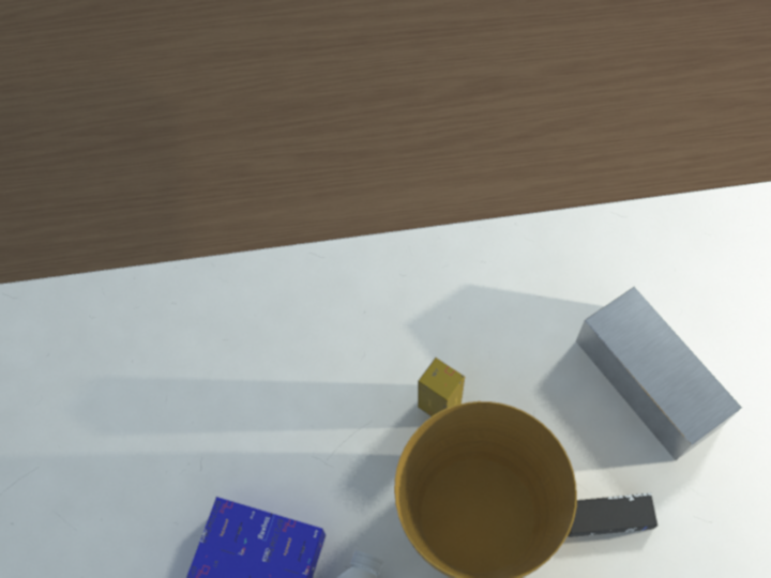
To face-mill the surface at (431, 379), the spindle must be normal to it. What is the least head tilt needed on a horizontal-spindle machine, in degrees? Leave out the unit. 90
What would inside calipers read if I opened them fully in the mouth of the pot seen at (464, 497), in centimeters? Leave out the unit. 16.2
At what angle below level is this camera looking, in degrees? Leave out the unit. 65
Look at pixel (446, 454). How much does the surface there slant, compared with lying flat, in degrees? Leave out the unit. 72
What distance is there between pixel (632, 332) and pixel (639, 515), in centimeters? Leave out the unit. 18.4
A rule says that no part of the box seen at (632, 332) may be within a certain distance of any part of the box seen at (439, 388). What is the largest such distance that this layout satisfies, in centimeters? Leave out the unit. 14.5
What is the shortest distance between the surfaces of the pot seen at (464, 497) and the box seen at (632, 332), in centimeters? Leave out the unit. 12.4
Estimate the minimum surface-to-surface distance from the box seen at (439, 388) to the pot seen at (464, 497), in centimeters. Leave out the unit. 1.8
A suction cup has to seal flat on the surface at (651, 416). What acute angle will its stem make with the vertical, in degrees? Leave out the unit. 90
